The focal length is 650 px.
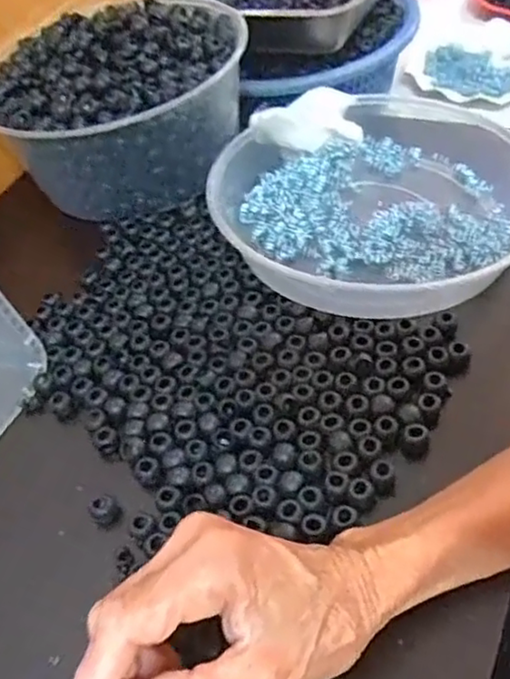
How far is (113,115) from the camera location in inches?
18.51

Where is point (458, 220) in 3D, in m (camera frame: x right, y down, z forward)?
(0.145, -0.084, 0.463)

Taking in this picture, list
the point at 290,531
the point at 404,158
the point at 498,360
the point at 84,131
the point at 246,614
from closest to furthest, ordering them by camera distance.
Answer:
1. the point at 246,614
2. the point at 290,531
3. the point at 498,360
4. the point at 84,131
5. the point at 404,158

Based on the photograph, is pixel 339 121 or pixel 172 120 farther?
pixel 339 121

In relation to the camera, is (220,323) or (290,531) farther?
(220,323)

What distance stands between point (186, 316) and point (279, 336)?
69 mm

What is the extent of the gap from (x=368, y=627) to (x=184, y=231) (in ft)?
1.106

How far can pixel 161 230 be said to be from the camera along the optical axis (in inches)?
20.23

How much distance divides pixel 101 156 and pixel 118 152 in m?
0.014

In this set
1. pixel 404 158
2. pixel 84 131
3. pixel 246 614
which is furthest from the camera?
pixel 404 158

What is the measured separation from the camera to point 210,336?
426 mm

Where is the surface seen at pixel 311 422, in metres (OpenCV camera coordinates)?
(0.032, 0.048, 0.369)

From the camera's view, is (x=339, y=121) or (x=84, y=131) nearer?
(x=84, y=131)

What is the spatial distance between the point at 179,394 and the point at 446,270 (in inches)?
7.62

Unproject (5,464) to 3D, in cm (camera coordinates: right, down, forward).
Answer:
(-15.3, 7.7, 39.8)

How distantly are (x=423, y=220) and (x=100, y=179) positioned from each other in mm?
250

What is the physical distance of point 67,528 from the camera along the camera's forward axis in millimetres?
366

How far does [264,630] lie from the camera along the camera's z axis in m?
0.241

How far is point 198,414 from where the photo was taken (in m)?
0.386

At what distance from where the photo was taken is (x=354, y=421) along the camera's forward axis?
36.6cm

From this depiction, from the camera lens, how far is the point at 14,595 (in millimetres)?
343

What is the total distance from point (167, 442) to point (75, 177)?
249mm

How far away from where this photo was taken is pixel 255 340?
419 millimetres
